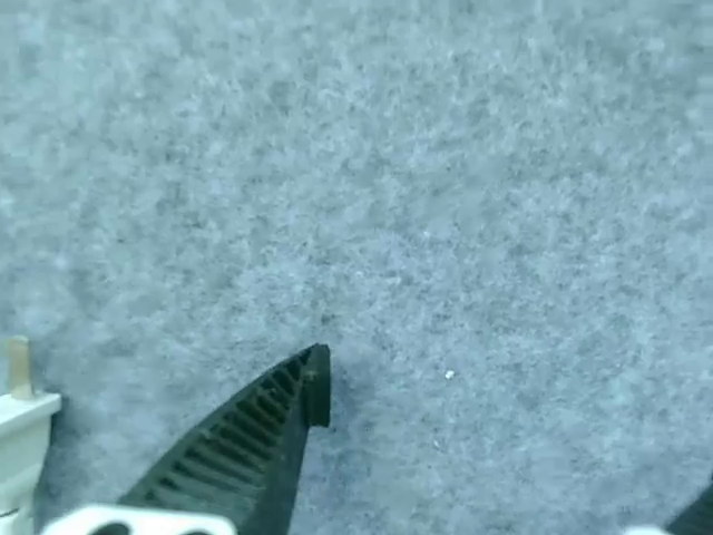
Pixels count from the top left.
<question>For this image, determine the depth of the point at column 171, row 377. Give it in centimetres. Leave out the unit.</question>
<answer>12.4</answer>
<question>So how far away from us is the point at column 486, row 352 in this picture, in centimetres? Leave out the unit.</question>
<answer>12.6</answer>
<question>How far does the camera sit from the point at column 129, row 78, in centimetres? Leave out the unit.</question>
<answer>12.0</answer>
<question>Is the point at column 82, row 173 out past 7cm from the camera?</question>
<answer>Yep.</answer>
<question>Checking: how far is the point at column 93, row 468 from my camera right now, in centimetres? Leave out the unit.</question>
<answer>12.5</answer>
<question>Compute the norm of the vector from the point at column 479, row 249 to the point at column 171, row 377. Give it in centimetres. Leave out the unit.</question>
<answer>8.3</answer>
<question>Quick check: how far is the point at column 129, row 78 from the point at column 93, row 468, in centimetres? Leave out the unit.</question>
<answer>9.6</answer>
